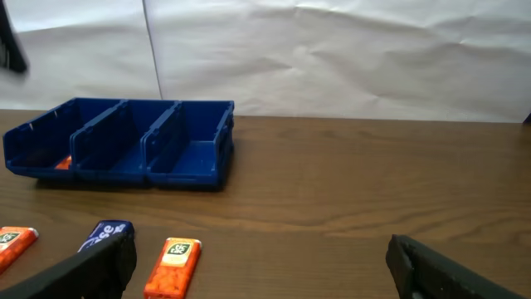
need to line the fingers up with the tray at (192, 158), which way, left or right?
Left
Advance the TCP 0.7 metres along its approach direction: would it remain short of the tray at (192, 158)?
No
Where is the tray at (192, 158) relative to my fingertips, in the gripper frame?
Left: 0.127 metres, down: 0.151 metres and forward: 0.320 metres
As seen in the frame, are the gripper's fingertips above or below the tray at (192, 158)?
Below
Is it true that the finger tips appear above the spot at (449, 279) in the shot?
Yes
